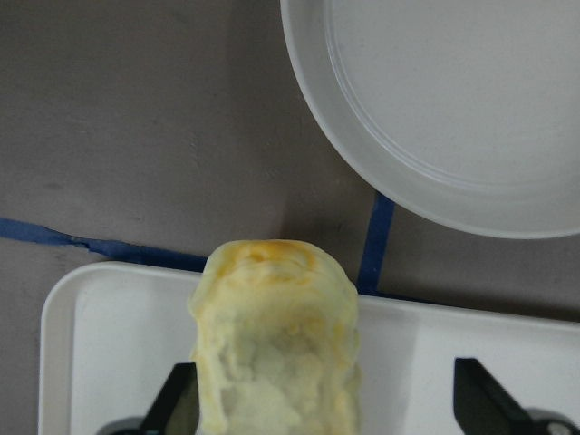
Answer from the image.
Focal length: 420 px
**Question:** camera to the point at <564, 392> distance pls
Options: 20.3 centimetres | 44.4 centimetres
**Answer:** 20.3 centimetres

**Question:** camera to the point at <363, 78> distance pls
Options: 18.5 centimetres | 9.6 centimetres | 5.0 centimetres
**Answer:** 18.5 centimetres

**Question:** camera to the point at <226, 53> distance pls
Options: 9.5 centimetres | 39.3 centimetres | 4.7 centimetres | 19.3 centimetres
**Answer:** 19.3 centimetres

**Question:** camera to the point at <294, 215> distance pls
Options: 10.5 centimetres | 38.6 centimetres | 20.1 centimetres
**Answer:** 20.1 centimetres

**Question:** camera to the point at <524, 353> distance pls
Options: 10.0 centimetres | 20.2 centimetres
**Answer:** 20.2 centimetres

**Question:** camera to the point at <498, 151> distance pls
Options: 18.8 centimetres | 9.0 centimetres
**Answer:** 18.8 centimetres

